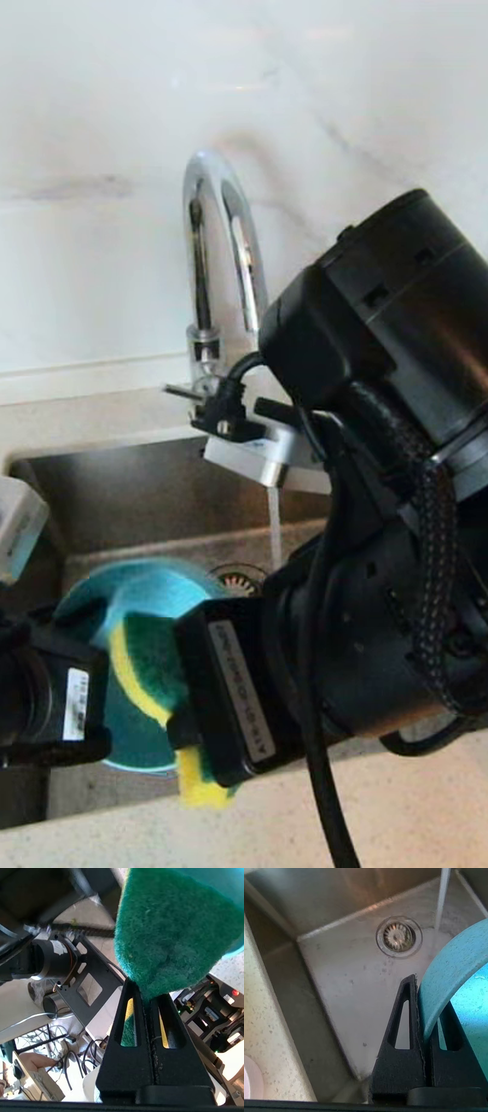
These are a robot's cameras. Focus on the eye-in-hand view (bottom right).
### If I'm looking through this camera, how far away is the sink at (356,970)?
Approximately 561 millimetres.

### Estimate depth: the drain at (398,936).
Approximately 579 millimetres.

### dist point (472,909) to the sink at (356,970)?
Approximately 359 millimetres.

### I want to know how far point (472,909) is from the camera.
Approximately 571 millimetres.

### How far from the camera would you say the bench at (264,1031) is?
Approximately 302 millimetres.

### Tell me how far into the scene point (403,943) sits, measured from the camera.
Approximately 573 millimetres.

